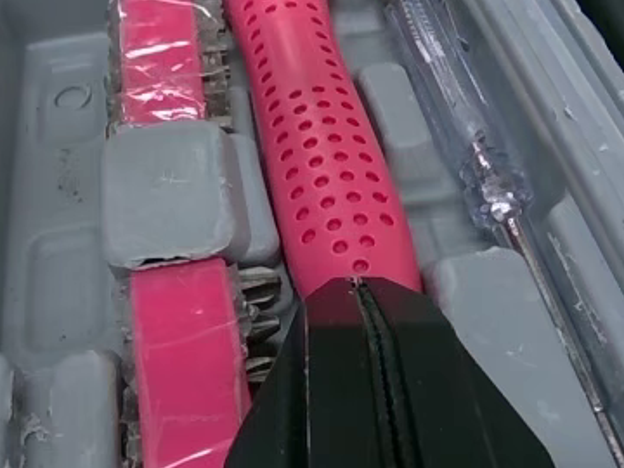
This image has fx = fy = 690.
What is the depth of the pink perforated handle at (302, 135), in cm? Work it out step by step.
Physical size ≈ 2.1 cm
Endpoints: (260, 146), (368, 119)
Size in the image = √((368 - 260)² + (146 - 119)²) = 111 px
Depth = focal length · physical size / size in the image = 690 · 2.1 / 111 = 13.1 cm
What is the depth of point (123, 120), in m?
0.12
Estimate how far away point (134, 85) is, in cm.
13.0
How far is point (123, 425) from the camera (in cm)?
9.8
